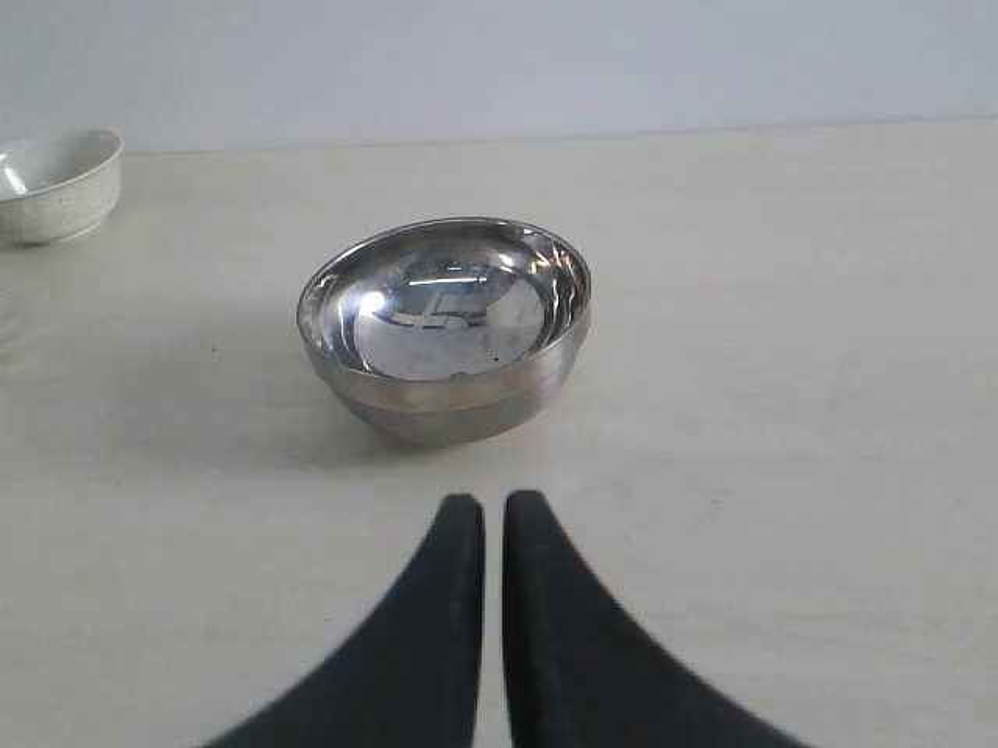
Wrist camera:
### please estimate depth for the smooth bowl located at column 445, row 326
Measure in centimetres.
39.7 centimetres from the camera.

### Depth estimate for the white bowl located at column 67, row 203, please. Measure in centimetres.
About 56.0 centimetres.

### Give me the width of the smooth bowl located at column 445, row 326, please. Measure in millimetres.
Close to 133 millimetres.

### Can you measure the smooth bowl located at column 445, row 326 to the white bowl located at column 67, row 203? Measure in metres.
0.339 metres

